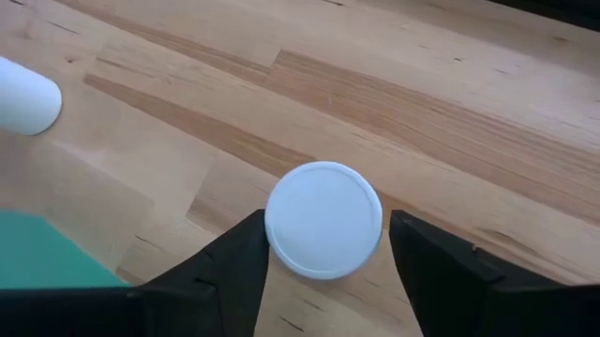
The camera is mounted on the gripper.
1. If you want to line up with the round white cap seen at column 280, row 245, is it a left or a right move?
Left for the round white cap seen at column 280, row 245.
